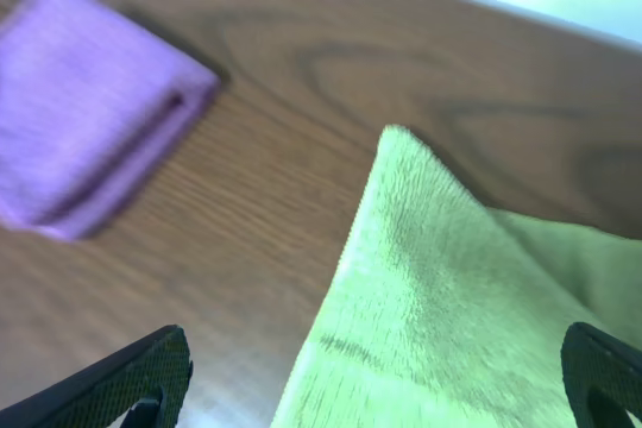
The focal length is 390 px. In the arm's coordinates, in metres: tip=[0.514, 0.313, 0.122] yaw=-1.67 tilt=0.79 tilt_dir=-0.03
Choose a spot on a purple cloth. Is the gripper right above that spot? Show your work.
Purple cloth: at (102, 94)
Where the gripper would land: (387, 356)
Error right in the image ≈ -0.173 m
Error up in the image ≈ 0.149 m
Image right, in the arm's axes = (cos(yaw), sin(yaw)) = (cos(-1.67), sin(-1.67)) = (-0.099, -0.995)
Image up, in the arm's axes = (-sin(yaw), cos(yaw)) = (0.995, -0.099)
Move = error right × image right + error up × image up = -0.173 × (-0.099, -0.995) + 0.149 × (0.995, -0.099) = (0.165, 0.157) m
Target = tip + move = (0.514, 0.313) + (0.165, 0.157) = (0.679, 0.470) m
Length of the move = √(0.165² + 0.157²) = 0.228 m
Lined up (within 0.02 m)? 0.228 ≥ 0.02, so no
